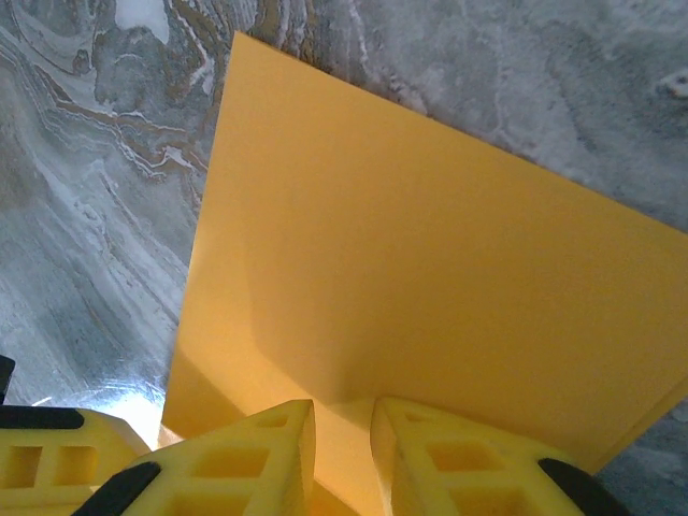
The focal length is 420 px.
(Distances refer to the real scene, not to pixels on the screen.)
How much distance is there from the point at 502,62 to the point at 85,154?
0.126m

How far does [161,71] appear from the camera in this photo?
0.102 m

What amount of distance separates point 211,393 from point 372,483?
55 mm

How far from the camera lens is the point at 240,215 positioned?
99mm

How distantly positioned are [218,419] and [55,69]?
119 millimetres

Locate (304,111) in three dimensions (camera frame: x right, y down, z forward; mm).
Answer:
(-8, -29, 82)

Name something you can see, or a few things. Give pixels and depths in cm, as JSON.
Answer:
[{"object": "paper", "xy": [430, 268], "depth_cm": 7.6}]

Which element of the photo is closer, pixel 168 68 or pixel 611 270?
pixel 611 270

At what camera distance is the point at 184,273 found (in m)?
0.119

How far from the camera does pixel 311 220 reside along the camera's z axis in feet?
0.289

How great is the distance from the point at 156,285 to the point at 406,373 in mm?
84

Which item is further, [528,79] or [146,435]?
[146,435]

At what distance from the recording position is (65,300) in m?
0.168

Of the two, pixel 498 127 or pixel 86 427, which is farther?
pixel 86 427

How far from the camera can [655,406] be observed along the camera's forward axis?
2.47 inches

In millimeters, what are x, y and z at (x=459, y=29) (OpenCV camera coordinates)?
(17, -35, 64)

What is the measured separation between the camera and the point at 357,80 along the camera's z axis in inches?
2.96

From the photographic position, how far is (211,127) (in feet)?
0.322
